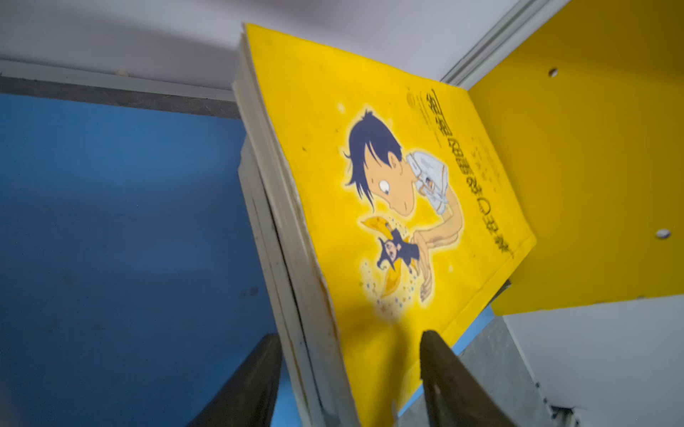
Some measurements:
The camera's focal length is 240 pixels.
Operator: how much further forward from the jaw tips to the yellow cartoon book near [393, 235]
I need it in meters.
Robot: Around 0.033 m forward.
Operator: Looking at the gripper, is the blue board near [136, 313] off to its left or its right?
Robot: Confirmed: left.
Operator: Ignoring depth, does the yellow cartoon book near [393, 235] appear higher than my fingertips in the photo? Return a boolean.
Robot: True.
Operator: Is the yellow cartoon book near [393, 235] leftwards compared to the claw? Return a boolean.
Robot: false
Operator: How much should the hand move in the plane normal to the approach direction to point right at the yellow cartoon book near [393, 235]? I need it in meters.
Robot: Move 0.023 m right and 0.028 m up.
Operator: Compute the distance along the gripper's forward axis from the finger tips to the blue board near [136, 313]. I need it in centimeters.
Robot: 1.1 cm from the fingertips.
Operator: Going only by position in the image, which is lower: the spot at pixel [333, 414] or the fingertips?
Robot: In the image, the spot at pixel [333, 414] appears lower than the fingertips.
